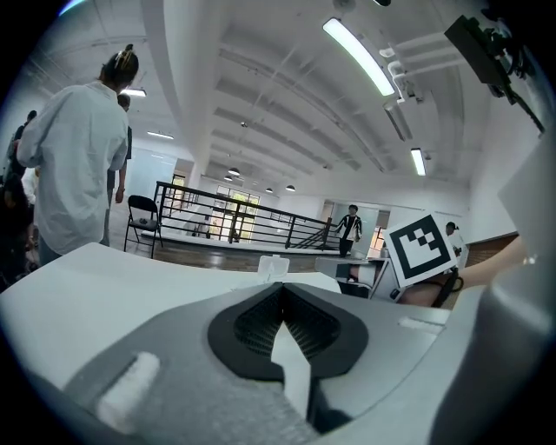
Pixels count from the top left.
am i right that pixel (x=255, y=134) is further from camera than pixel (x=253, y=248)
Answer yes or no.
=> yes
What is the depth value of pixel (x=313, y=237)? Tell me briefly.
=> About 12.7 feet from the camera.
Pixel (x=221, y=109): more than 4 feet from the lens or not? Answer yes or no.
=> yes
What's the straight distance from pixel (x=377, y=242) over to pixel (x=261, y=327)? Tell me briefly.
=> 17.0 feet
